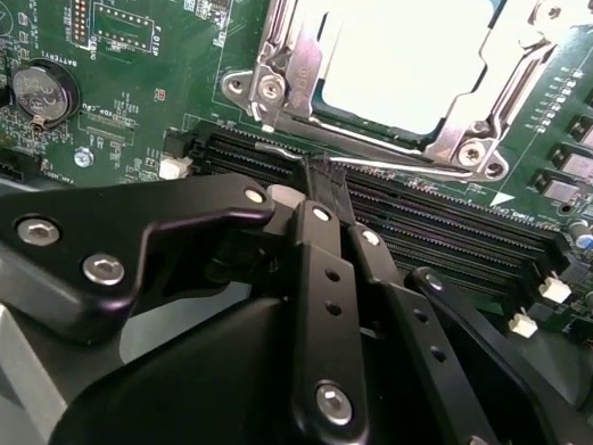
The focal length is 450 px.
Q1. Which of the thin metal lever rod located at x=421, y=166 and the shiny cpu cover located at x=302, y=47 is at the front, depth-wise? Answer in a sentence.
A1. Out of the thin metal lever rod located at x=421, y=166 and the shiny cpu cover located at x=302, y=47, closest to the camera is the shiny cpu cover.

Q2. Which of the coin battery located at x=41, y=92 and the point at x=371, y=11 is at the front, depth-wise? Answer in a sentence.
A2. Out of the coin battery located at x=41, y=92 and the point at x=371, y=11, closest to the camera is the point at x=371, y=11.

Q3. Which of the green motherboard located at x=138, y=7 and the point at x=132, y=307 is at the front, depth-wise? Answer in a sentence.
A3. Out of the green motherboard located at x=138, y=7 and the point at x=132, y=307, closest to the camera is the point at x=132, y=307.

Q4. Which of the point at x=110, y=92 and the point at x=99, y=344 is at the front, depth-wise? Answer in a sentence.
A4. Out of the point at x=110, y=92 and the point at x=99, y=344, closest to the camera is the point at x=99, y=344.

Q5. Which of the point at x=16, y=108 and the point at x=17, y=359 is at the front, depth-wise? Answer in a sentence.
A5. Out of the point at x=16, y=108 and the point at x=17, y=359, closest to the camera is the point at x=17, y=359.

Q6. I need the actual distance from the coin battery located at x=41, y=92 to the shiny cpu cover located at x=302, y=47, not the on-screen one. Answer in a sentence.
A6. The segment joining the coin battery located at x=41, y=92 and the shiny cpu cover located at x=302, y=47 has a length of 94 millimeters.

